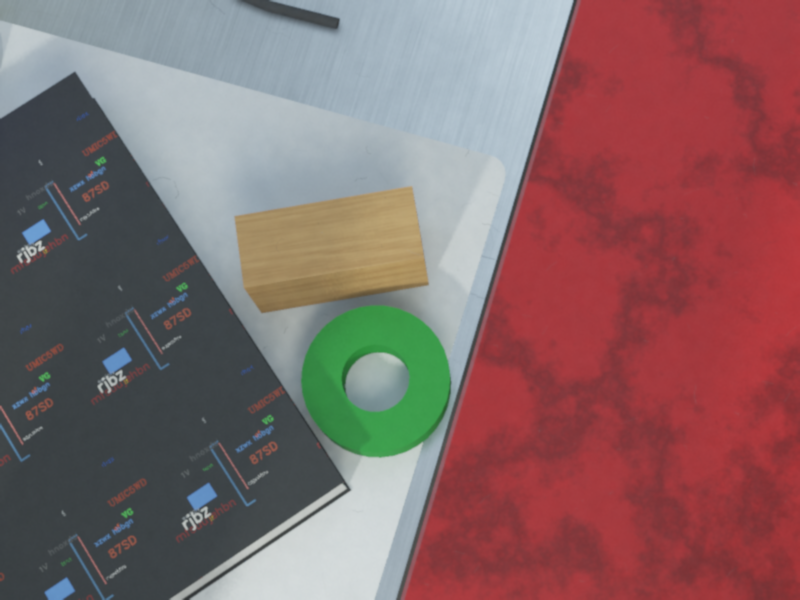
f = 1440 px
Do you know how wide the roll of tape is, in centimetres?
Roughly 7.0cm.
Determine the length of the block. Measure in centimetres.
8.3cm or so.
